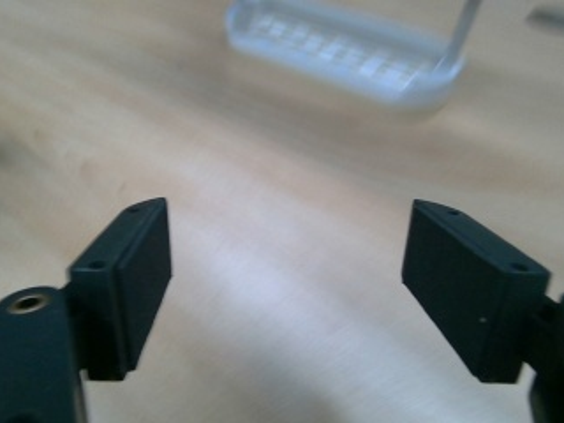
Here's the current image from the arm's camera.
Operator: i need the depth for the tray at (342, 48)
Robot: It's 0.271 m away.
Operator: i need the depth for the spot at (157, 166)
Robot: It's 0.191 m away.
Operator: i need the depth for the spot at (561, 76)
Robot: It's 0.274 m away.
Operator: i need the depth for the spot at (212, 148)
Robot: It's 0.203 m away.
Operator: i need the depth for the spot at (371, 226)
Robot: It's 0.175 m away.
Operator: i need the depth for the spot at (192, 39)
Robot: It's 0.284 m away.
